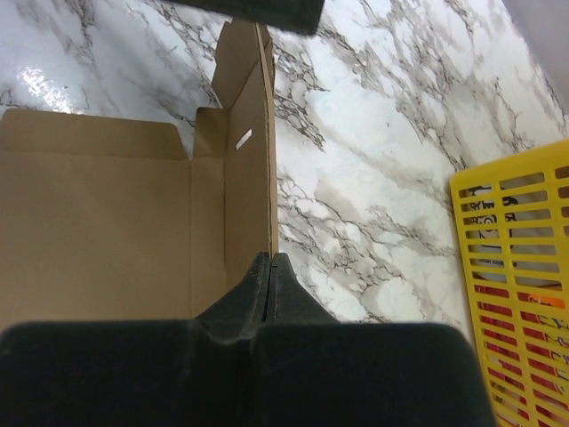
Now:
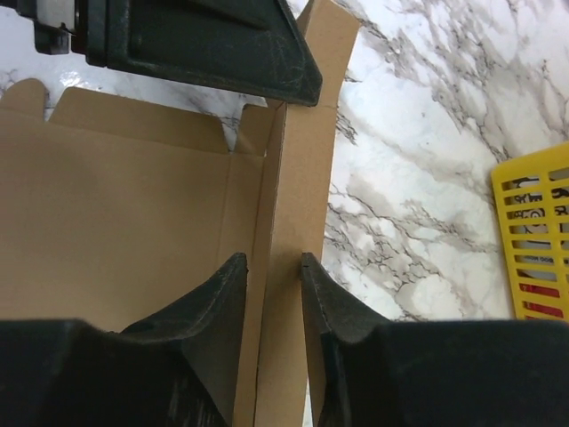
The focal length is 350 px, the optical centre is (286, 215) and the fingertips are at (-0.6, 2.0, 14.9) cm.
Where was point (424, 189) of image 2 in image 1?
[388, 196]
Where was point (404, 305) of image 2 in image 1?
[369, 307]
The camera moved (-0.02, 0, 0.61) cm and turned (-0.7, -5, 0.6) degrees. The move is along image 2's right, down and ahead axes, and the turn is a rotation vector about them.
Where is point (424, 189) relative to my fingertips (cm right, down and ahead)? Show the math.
Same point in image 1: (388, 196)
Lens distortion: small
Corrected for the turn = (388, 196) rotated by (0.7, 5, -0.6) degrees = (422, 190)
Disparity in x = 422 − 424 = -2 px, too small to triangulate
Depth by eye ≈ 33.3 cm
Right of the camera = (x − centre x) × depth / focal length = (424 − 286) × 33.3 / 350 = 13.1 cm
Down from the camera = (y − centre y) × depth / focal length = (189 − 215) × 33.3 / 350 = -2.5 cm
From the fingertips = (right, down, depth) − fingertips = (13.1, -2.5, 33.3) − (-0.6, 2.0, 14.9) = (13.7, -4.5, 18.4) cm
If I closed now, would that point be between the fingertips? no
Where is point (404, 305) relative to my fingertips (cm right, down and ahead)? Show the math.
Same point in image 1: (369, 307)
Lens distortion: small
Corrected for the turn = (369, 307) rotated by (0.7, 5, -0.6) degrees = (403, 304)
Disparity in x = 403 − 404 = -1 px, too small to triangulate
Depth by eye ≈ 32.3 cm
Right of the camera = (x − centre x) × depth / focal length = (404 − 286) × 32.3 / 350 = 10.9 cm
Down from the camera = (y − centre y) × depth / focal length = (305 − 215) × 32.3 / 350 = 8.3 cm
From the fingertips = (right, down, depth) − fingertips = (10.9, 8.3, 32.3) − (-0.6, 2.0, 14.9) = (11.5, 6.3, 17.4) cm
If I closed now, would that point be between the fingertips? no
